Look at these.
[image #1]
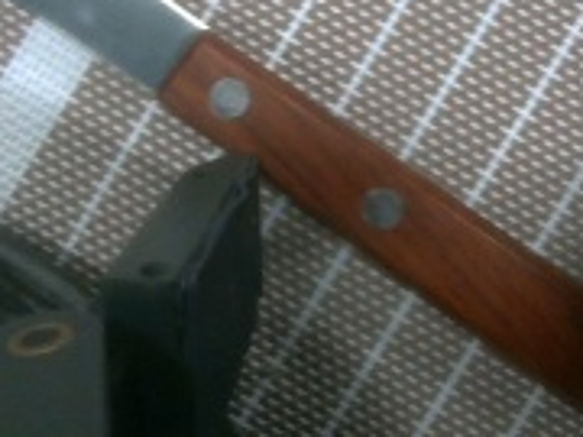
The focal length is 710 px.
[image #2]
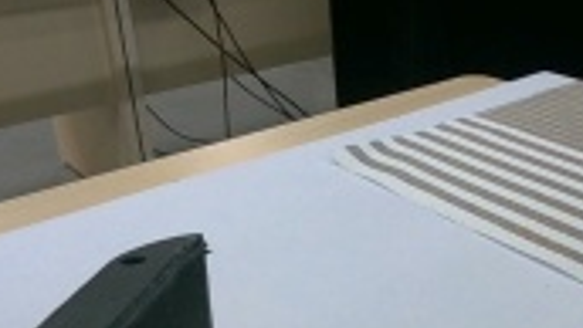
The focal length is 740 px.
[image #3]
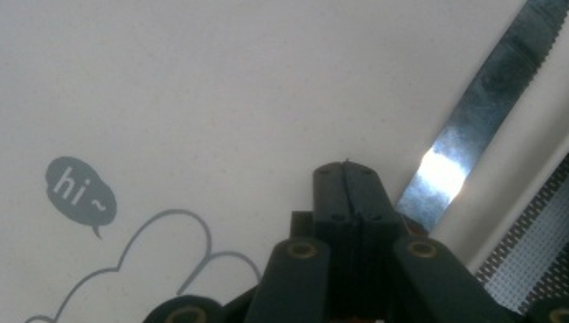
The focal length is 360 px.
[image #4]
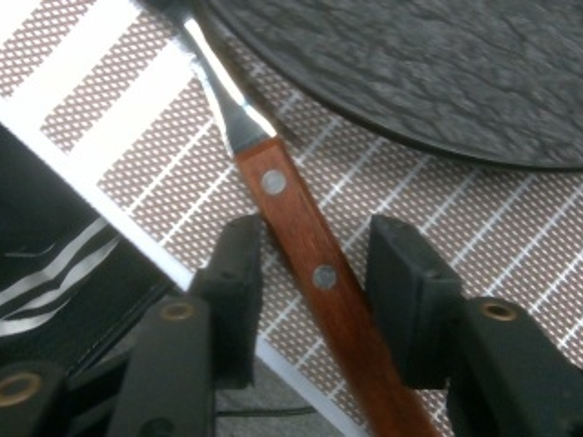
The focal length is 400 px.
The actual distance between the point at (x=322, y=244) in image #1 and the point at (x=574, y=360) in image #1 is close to 4.5 centimetres.
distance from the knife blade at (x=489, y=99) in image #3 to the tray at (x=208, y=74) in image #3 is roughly 9.5 centimetres
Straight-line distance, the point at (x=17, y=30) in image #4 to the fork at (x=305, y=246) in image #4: 10.1 centimetres.
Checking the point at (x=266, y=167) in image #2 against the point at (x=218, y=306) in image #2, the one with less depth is the point at (x=218, y=306) in image #2.
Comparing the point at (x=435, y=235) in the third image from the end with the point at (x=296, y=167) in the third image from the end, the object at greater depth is the point at (x=296, y=167) in the third image from the end.
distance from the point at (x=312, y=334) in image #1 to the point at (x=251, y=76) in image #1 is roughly 4.4 centimetres
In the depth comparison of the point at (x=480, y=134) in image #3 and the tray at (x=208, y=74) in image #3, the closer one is the point at (x=480, y=134) in image #3.
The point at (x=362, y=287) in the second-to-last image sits 7.5 centimetres from the camera.
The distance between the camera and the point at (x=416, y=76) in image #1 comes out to 11.2 centimetres.
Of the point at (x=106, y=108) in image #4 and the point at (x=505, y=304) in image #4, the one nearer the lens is the point at (x=505, y=304) in image #4.
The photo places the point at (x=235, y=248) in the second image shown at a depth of 43.0 centimetres.
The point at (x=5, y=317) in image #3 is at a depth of 12.8 centimetres.
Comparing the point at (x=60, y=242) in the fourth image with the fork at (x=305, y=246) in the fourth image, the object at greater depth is the point at (x=60, y=242) in the fourth image.
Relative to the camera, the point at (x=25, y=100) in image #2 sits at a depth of 139.1 centimetres.
